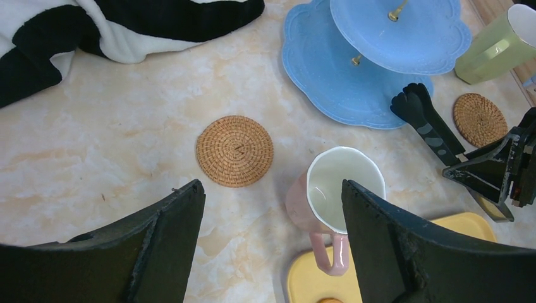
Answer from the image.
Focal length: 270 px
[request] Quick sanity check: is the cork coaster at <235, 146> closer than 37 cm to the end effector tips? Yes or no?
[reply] yes
